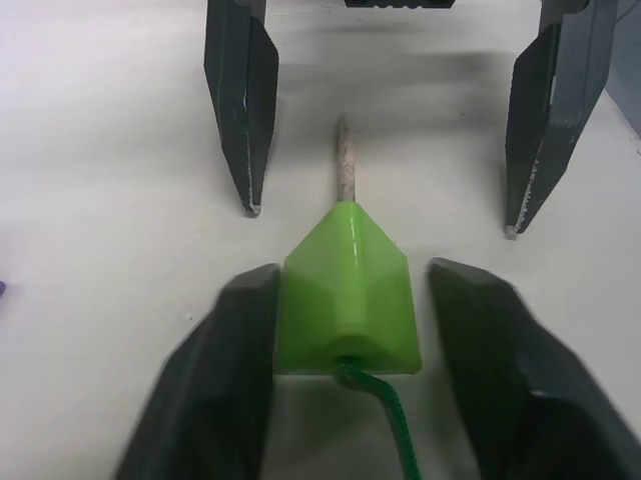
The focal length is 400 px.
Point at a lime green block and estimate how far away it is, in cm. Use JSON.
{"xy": [346, 300], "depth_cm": 7.5}
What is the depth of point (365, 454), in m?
0.081
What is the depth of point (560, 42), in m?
0.091
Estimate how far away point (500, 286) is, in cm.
7.5
